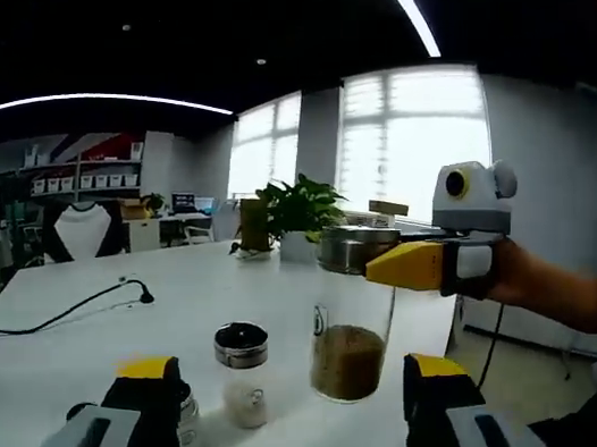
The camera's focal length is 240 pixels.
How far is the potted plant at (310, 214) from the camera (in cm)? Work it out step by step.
Real size: about 30.3 cm
Opposite edges: (268, 228), (336, 207)
Size in pixels = sqrt((336 - 268)^2 + (228 - 207)^2) = 71 px
Depth = focal length * real size / size in pixels = 240 * 30.3 / 71 = 102.4 cm
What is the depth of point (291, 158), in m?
3.145
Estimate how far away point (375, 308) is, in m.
0.130
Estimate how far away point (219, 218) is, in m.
1.804
